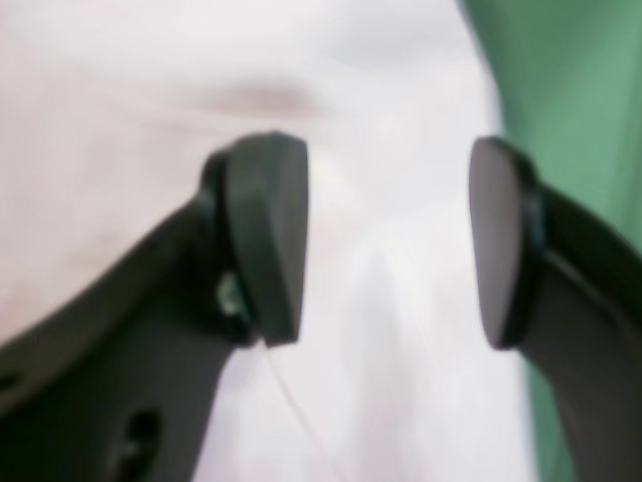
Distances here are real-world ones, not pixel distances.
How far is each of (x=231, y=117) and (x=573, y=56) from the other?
0.424 feet

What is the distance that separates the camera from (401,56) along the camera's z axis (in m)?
0.180

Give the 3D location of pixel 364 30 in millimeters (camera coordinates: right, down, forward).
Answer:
(17, -78, 181)

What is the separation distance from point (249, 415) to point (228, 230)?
5.14 inches

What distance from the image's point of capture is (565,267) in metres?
0.073

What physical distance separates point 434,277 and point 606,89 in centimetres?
9.3

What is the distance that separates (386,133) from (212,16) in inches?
3.12

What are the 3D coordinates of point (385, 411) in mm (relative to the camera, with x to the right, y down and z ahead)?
(25, 64, 191)

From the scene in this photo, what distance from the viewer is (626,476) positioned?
0.215ft

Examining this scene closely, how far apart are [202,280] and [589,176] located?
0.483 feet

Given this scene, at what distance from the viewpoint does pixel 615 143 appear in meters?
0.168

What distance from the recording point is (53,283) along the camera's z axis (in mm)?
215

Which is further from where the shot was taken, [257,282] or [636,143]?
[636,143]

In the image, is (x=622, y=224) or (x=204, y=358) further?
(x=622, y=224)

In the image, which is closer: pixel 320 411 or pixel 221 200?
pixel 221 200

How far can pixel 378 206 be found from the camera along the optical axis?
18.8 centimetres

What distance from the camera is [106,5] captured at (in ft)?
0.650

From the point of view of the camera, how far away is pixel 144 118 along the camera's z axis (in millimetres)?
200

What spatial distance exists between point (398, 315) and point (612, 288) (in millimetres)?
128

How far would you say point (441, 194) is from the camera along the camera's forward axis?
18.3 centimetres

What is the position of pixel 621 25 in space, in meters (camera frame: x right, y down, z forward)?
(0.108, -0.078, 0.163)
